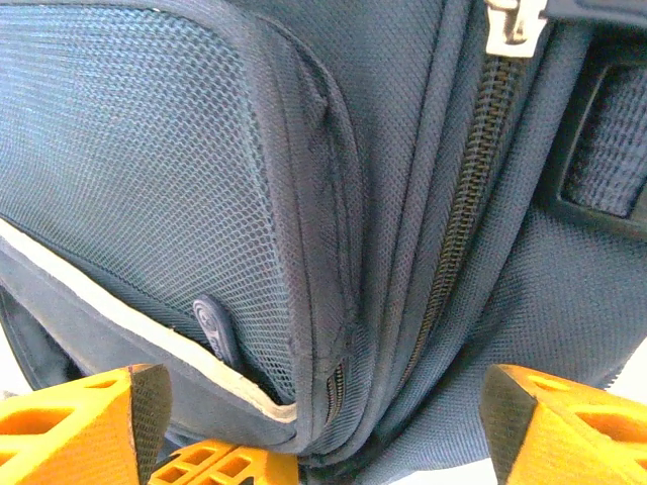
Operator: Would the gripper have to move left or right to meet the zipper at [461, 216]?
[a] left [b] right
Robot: b
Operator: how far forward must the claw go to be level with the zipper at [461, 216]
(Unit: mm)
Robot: 17 mm
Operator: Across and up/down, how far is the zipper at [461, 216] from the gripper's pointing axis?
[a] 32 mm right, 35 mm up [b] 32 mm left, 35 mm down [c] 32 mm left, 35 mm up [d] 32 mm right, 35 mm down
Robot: a
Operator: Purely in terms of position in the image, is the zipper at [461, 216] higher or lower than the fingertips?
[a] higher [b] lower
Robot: a
